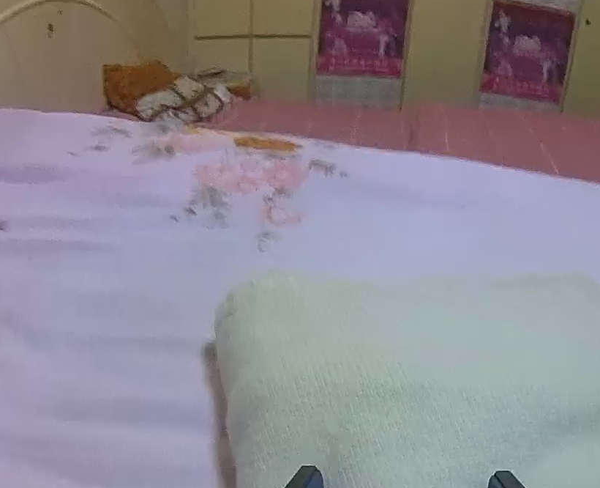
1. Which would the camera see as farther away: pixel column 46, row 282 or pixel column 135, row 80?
Looks like pixel column 135, row 80.
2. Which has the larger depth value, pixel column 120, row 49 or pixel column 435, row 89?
Pixel column 435, row 89 is deeper.
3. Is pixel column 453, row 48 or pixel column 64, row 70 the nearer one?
That's pixel column 64, row 70.
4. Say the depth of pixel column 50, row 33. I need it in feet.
4.0 ft, roughly.
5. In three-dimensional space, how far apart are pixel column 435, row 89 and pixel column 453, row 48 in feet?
Close to 0.6 ft.
